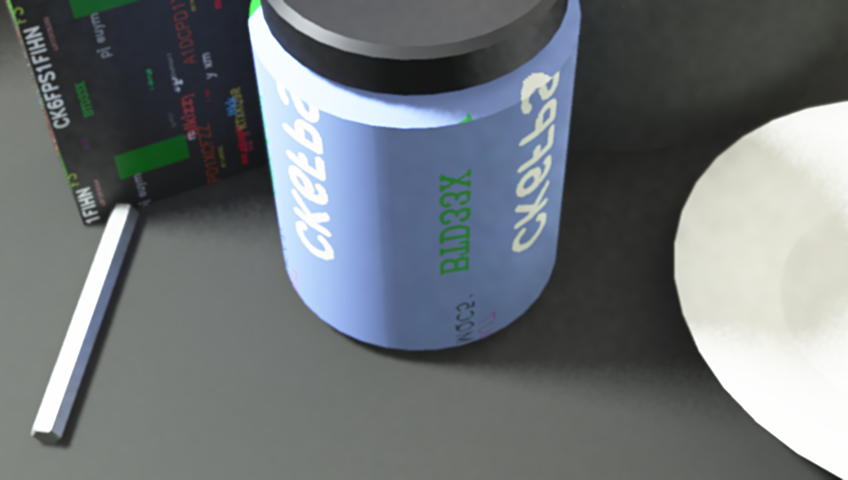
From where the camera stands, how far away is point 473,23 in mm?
290

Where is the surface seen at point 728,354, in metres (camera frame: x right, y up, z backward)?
(0.082, -0.031, -0.353)

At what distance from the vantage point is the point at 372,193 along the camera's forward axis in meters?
0.32

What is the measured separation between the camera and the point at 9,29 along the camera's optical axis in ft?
1.52

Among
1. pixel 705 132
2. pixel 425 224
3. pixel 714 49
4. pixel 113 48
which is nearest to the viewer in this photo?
pixel 425 224

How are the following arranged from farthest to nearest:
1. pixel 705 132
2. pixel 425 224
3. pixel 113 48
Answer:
pixel 705 132, pixel 113 48, pixel 425 224

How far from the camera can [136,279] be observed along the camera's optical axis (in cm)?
39.1

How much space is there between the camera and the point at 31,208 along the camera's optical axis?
0.41 metres

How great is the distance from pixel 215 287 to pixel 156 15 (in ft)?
0.27

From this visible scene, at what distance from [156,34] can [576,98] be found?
12.9 cm

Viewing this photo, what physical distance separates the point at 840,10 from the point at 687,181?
0.239ft

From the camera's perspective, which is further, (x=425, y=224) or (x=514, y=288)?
(x=514, y=288)

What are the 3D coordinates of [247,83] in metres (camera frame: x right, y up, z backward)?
(-0.053, 0.047, -0.390)

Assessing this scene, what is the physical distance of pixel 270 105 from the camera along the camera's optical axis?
322 mm

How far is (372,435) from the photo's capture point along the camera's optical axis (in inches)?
14.00

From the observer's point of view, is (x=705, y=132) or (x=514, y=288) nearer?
(x=514, y=288)

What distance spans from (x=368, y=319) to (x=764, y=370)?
0.355 feet

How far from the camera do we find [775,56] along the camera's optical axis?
0.41 meters

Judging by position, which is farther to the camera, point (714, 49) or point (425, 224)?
point (714, 49)

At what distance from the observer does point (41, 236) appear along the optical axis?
402 mm

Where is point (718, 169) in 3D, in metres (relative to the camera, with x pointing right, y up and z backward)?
(0.089, 0.021, -0.395)

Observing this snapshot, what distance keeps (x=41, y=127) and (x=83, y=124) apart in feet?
0.21

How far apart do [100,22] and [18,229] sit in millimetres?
85
